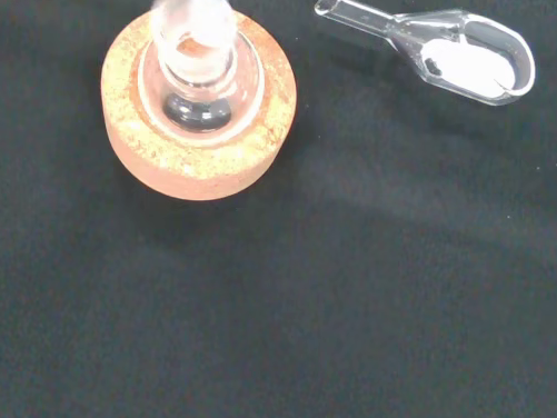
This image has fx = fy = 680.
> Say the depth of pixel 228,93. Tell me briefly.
The depth is 0.265 m.
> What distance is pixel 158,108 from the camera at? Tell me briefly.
Maybe 0.265 m.
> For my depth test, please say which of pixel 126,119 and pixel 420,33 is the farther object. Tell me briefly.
Probably pixel 420,33.
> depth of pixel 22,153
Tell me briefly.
Pixel 22,153 sits about 0.279 m away.
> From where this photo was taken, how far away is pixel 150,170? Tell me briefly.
Somewhere near 0.268 m.
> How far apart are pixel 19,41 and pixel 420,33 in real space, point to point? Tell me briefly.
That's roughly 0.180 m.
